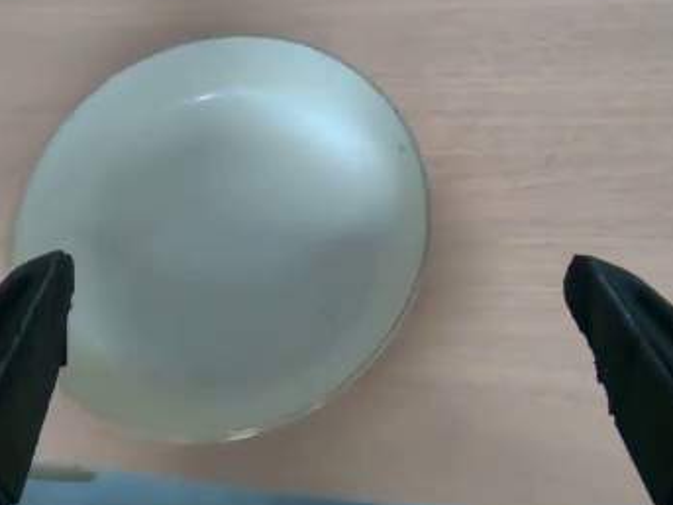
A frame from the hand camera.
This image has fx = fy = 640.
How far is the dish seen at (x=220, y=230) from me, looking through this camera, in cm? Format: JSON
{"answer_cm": 22.9}
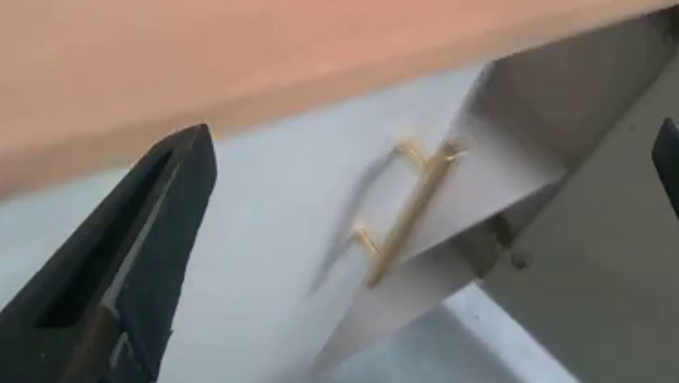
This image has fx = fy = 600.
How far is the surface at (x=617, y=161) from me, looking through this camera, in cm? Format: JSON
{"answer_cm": 68.8}
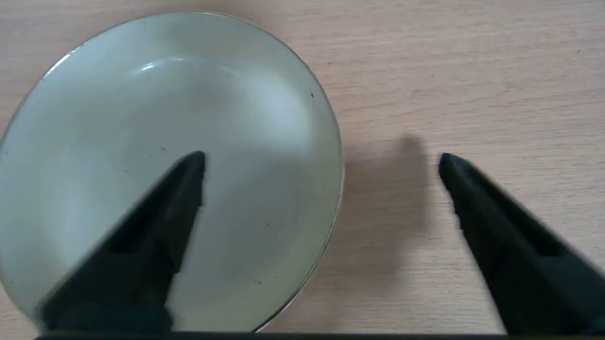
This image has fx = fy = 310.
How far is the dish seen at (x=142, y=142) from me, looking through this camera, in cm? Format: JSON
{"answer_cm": 15.3}
